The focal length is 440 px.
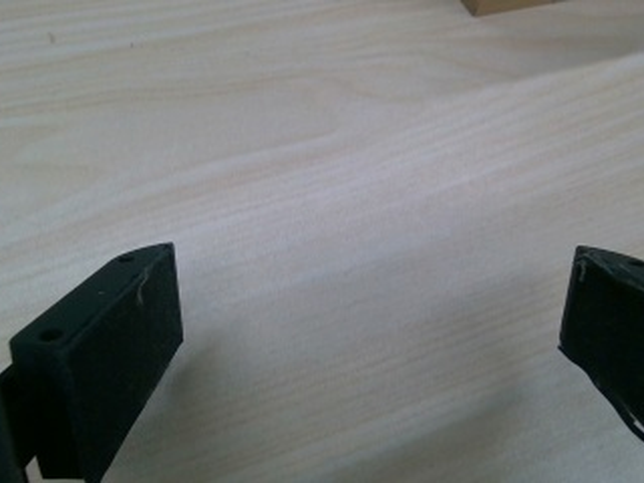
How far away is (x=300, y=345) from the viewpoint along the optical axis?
0.355 feet

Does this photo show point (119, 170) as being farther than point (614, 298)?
Yes

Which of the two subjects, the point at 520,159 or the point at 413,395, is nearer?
the point at 413,395

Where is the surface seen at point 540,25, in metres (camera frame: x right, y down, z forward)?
(0.087, -0.086, 0.170)

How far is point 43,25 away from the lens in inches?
6.24

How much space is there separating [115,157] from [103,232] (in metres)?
0.026

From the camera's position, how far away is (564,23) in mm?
171

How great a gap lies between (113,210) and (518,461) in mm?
122

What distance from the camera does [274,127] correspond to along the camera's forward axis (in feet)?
0.458

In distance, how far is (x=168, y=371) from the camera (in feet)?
0.344

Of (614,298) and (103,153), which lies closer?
(614,298)

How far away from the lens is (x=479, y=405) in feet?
0.340

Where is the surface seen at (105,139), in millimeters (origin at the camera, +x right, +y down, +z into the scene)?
(-67, -31, 135)

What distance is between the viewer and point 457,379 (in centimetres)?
10.6

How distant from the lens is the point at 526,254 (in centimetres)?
12.2

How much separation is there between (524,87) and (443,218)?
0.216 feet

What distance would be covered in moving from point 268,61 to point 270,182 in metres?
0.052
